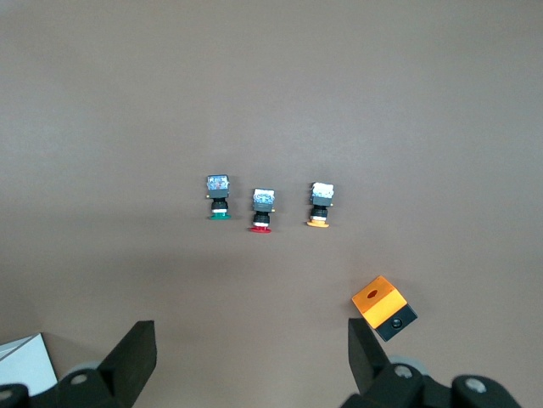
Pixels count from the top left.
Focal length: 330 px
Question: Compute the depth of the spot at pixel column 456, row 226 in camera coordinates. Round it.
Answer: It's about 61 cm away.

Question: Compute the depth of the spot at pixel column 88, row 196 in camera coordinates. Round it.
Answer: It's about 59 cm away.

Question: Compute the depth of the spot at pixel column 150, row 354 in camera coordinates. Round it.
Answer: It's about 14 cm away.

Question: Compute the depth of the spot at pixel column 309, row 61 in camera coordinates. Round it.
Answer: It's about 57 cm away.

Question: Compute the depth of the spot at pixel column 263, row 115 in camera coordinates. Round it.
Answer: It's about 58 cm away.

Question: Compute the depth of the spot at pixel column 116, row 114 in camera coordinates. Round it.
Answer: It's about 58 cm away.

